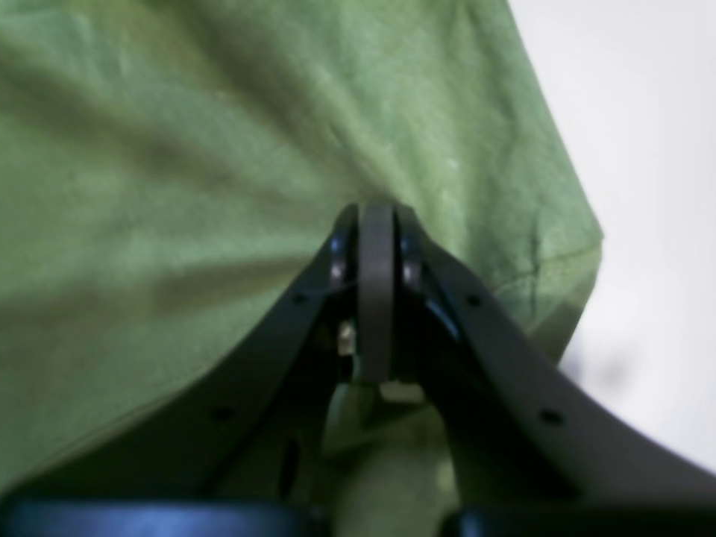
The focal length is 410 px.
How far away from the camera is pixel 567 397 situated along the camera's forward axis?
0.058 m

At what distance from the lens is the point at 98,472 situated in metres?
0.050

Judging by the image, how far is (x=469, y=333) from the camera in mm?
71

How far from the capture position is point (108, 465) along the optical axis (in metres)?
0.051

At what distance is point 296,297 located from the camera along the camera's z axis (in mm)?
86

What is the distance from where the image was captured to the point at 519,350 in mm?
67

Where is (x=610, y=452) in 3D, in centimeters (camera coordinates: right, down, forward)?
(3.2, 2.3, 4.9)

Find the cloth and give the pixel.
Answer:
(131, 187)

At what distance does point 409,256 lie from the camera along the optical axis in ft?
0.307

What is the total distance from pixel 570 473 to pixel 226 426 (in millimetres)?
44

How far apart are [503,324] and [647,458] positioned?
0.030 meters

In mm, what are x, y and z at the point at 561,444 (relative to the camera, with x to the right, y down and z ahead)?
(26, 23, 51)

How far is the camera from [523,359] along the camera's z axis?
0.214 ft
